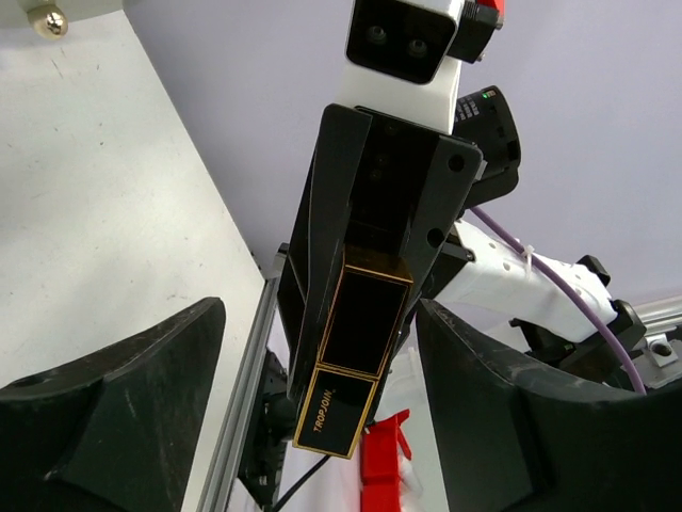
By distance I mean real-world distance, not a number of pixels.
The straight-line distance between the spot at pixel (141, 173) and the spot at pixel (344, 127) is 13 inches.
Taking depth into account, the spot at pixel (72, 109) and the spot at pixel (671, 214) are 34 inches apart.
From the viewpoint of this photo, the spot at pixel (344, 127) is 7 inches away.
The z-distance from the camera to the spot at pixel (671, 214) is 28 inches.
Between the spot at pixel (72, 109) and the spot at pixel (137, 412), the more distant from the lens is the spot at pixel (72, 109).
